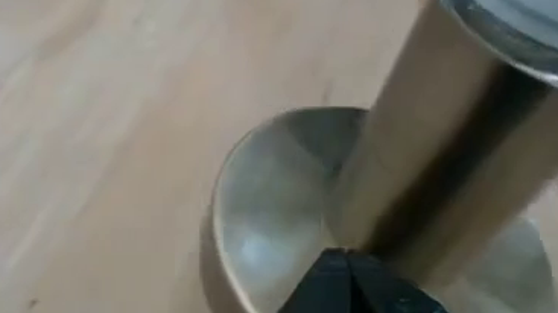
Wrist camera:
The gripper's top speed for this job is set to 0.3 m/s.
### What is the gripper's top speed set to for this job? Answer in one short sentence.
The gripper's top speed is set to 0.3 m/s.

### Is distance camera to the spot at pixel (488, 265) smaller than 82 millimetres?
No

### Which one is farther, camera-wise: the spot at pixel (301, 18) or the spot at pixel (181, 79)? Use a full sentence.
Between the spot at pixel (181, 79) and the spot at pixel (301, 18), the one that lies farther from the camera is the spot at pixel (301, 18).

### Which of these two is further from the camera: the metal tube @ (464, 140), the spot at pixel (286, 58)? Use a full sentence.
Comparing the spot at pixel (286, 58) and the metal tube @ (464, 140), the more distant object is the spot at pixel (286, 58).

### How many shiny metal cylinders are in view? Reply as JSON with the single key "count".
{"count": 1}

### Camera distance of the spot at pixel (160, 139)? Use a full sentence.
The camera is separated from the spot at pixel (160, 139) by 154 millimetres.

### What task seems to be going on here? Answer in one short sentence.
A metal cylinder seems to be being placed into or lifted out of a round metal dish.

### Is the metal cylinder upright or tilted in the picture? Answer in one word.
Tilted

